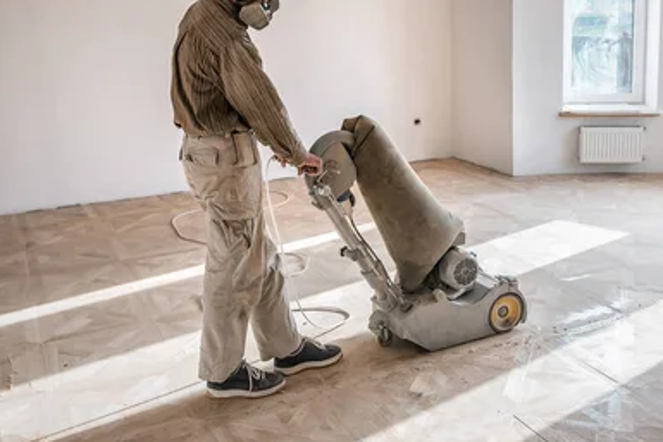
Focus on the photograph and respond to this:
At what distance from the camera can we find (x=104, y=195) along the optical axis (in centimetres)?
628

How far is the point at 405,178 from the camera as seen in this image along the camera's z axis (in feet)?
10.8

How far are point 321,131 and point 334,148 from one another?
3.70m

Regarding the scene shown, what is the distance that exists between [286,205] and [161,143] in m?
1.12

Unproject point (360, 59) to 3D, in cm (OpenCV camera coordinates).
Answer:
(23, -128, 679)

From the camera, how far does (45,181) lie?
20.1ft

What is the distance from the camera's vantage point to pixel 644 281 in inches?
161

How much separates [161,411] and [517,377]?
1292 mm

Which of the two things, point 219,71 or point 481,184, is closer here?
point 219,71

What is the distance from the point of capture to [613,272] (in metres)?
4.23

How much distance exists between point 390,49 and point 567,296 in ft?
11.3

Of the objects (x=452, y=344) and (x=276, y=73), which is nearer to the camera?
(x=452, y=344)

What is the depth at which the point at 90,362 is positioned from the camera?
3.58 meters

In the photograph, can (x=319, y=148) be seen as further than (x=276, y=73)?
No

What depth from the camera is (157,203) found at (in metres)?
6.15

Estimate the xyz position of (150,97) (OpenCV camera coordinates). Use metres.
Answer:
(-1.30, -0.89, 6.25)

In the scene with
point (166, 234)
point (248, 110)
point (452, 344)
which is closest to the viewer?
point (248, 110)

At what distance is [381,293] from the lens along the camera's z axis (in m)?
3.40

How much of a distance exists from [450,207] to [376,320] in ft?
7.47

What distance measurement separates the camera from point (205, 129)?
289cm

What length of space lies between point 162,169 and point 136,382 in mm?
3237

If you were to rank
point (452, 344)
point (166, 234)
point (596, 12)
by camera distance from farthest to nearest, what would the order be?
point (596, 12)
point (166, 234)
point (452, 344)

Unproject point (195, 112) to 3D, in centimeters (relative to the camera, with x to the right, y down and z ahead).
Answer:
(-45, -36, 287)
